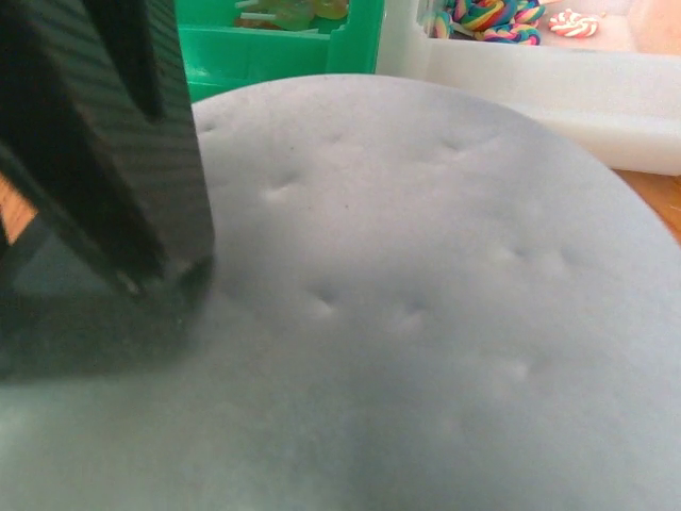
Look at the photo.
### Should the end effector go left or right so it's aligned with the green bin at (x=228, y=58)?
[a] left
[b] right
[a]

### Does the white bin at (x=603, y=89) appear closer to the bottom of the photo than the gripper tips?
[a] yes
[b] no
[b]

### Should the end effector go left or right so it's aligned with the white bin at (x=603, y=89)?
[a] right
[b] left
[a]

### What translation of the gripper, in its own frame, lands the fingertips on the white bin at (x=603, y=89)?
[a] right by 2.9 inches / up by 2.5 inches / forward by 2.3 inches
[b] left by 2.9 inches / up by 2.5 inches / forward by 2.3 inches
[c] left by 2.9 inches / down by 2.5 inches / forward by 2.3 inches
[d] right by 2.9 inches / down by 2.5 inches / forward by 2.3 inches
[a]

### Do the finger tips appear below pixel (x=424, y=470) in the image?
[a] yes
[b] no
[b]

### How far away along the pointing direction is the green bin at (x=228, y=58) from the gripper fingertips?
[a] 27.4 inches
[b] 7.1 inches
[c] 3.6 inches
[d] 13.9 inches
[c]

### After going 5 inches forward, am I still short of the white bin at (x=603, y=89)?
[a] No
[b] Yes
[a]

